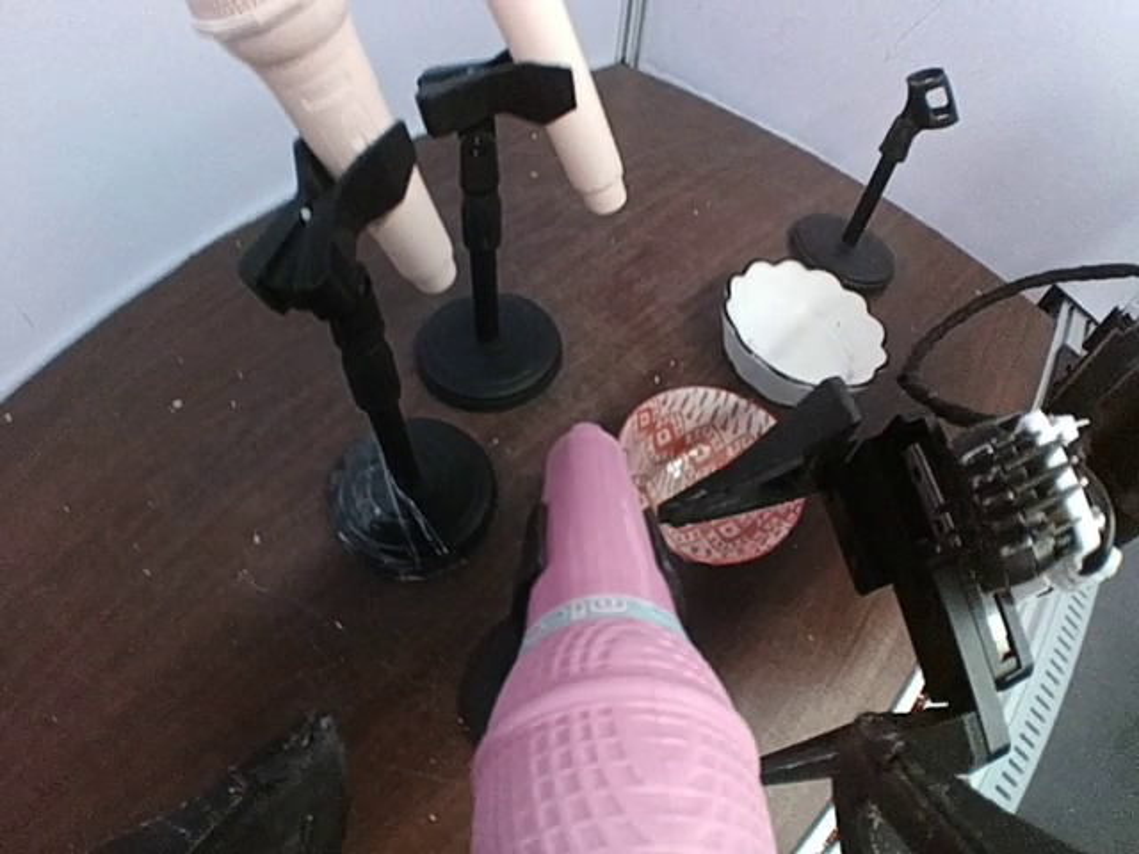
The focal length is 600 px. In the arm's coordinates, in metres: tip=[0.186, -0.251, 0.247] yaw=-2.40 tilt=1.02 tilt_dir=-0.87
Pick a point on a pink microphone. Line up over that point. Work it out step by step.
Pink microphone: pixel (618, 748)
Where the gripper would land: (592, 755)
Offset right in the image ≈ 0.001 m
Offset up in the image ≈ -0.001 m
Image right, in the arm's axes = (cos(yaw), sin(yaw)) = (cos(-2.40), sin(-2.40)) = (-0.737, -0.675)
Image up, in the arm's axes = (-sin(yaw), cos(yaw)) = (0.675, -0.737)
Move = offset right * image right + offset up * image up = 0.001 * (-0.737, -0.675) + (-0.001) * (0.675, -0.737) = (-0.001, 0.000) m
New position = tip + move = (0.186, -0.251) + (-0.001, 0.000) = (0.185, -0.251) m
Distance to move = sqrt((-0.001)^2 + 0.000^2) = 0.001 m
Lined up before moving (within 0.02 m)? 0.001 < 0.02, so yes
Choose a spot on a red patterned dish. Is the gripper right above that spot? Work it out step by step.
Red patterned dish: pixel (689, 431)
Where the gripper would land: (592, 755)
Offset right in the image ≈ 0.079 m
Offset up in the image ≈ 0.218 m
Image right, in the arm's axes = (cos(yaw), sin(yaw)) = (cos(-2.40), sin(-2.40)) = (-0.737, -0.675)
Image up, in the arm's axes = (-sin(yaw), cos(yaw)) = (0.675, -0.737)
Move = offset right * image right + offset up * image up = 0.079 * (-0.737, -0.675) + 0.218 * (0.675, -0.737) = (0.089, -0.214) m
New position = tip + move = (0.186, -0.251) + (0.089, -0.214) = (0.275, -0.465) m
Distance to move = sqrt(0.089^2 + (-0.214)^2) = 0.232 m
Lined up (within 0.02 m)? 0.232 >= 0.02, so no
